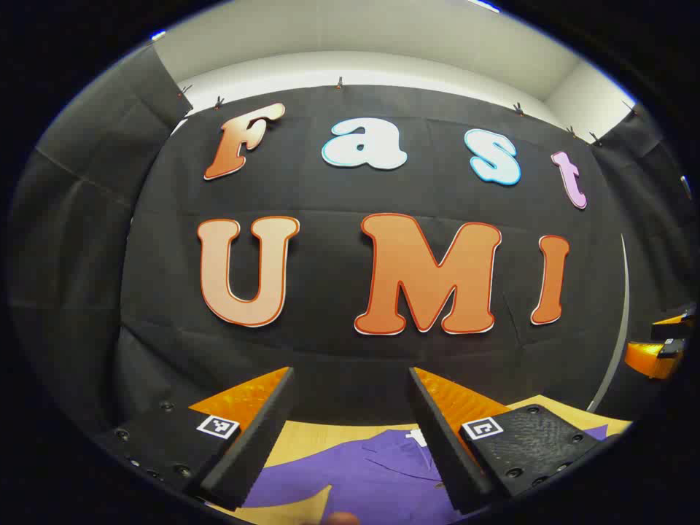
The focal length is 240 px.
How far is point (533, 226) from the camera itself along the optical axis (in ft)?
1.777

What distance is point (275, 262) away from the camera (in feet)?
1.820

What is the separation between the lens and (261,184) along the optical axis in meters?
0.593

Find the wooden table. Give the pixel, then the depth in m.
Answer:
(308, 437), 0.500 m

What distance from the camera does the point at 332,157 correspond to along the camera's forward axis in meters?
0.599

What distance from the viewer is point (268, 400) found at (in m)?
0.096

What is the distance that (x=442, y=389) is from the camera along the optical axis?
0.106m

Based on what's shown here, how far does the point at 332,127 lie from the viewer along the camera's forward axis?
0.616 meters

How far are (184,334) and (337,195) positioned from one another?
64.5 centimetres

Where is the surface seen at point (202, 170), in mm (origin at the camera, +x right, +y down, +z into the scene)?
(-488, -348, 603)

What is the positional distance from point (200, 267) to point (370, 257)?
1.566ft

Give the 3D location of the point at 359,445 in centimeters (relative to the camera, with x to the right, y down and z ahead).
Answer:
(2.7, 58.9, 46.6)

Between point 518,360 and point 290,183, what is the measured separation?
2.925ft

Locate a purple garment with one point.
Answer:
(369, 474)

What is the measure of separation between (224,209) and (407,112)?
680 mm

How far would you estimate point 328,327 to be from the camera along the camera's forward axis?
548 millimetres
